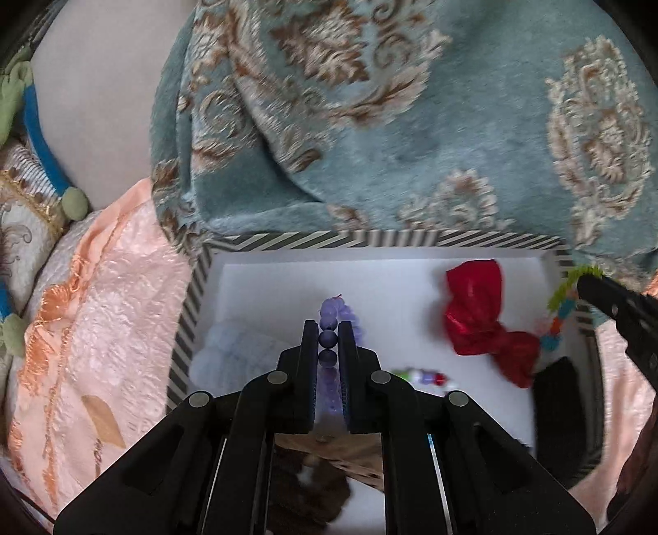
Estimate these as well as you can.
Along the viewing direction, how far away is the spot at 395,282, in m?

Somewhere near 0.190 meters.

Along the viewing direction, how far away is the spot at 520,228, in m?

Somewhere near 0.175 meters.

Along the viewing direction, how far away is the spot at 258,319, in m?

Somewhere near 0.181 meters.

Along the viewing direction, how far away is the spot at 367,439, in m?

Somewhere near 0.117 meters.

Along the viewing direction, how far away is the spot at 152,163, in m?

Somewhere near 0.179 meters.

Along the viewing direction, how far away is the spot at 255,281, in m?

Somewhere near 0.196 meters.

